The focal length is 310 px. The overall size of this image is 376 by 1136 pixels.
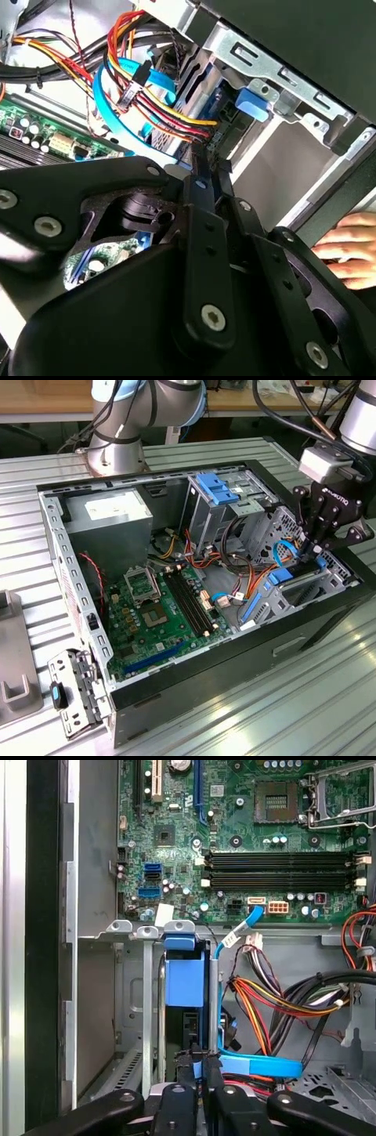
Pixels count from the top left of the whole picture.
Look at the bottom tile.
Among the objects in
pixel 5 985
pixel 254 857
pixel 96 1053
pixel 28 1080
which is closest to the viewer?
pixel 28 1080

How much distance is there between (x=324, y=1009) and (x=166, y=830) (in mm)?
224

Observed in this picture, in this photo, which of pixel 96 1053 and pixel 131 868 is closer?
pixel 96 1053

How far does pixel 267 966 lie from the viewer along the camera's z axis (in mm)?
319

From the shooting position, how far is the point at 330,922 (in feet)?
1.01

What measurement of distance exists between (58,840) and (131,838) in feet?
0.54

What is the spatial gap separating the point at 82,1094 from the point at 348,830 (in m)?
0.32

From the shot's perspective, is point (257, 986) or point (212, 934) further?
point (212, 934)

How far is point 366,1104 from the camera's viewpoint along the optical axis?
23.7 cm

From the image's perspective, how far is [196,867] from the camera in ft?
1.03

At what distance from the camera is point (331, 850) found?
12.06 inches

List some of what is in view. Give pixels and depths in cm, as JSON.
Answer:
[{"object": "disk", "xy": [186, 979], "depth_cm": 17.5}]

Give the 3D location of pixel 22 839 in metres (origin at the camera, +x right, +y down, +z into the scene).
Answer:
(-0.188, -0.123, 0.342)

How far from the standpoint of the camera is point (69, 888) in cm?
16.8

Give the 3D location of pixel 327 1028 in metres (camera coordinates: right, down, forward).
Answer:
(0.141, 0.081, 0.317)

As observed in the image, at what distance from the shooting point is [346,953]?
0.963ft

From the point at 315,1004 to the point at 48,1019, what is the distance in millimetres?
231

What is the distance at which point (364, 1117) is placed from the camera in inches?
9.21
